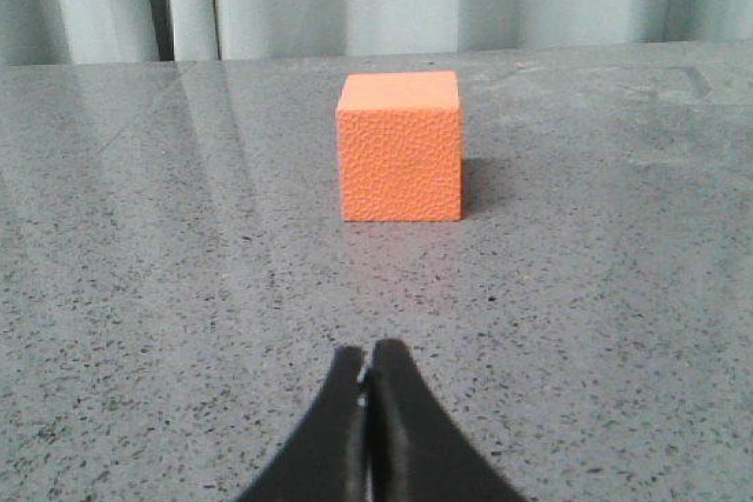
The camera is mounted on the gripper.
(1) Looking at the picture, what's the actual width of the orange cube at (400, 145), in cm?
Solution: 5.9 cm.
(2) Estimate the distance between the camera and the orange cube at (400, 145). Report lengths in cm.
Solution: 32.4 cm.
